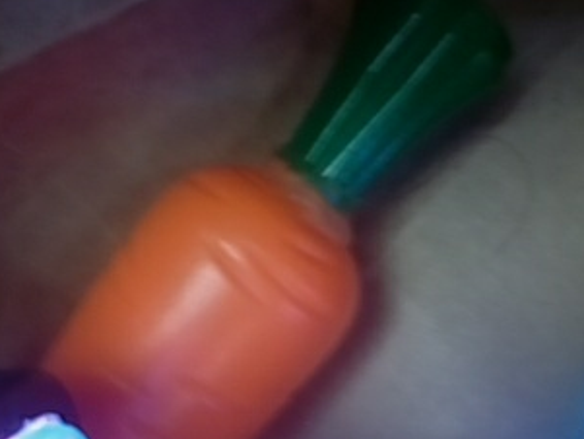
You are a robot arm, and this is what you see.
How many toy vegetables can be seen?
Just one

So how far away from us is the spot at pixel (x=546, y=4) in this picture?
approx. 9.5 centimeters

What's the distance to the carrot located at (x=220, y=338) from the camera position?
approx. 7.6 centimeters

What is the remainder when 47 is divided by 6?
The remainder is 5.

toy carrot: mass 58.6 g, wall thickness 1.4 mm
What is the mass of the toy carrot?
58.6 g

Estimate the distance that separates the green stem cap located at (x=394, y=82) and the carrot located at (x=220, y=338).
approx. 3.8 centimeters

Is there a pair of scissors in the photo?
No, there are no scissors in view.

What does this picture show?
It is a blurry close-up of a shiny orange plastic carrot with a green top, lying on a pale greyish surface.

Please determine how far apart the spot at pixel (x=321, y=20) and the spot at pixel (x=557, y=146) are.
approx. 3.9 centimeters

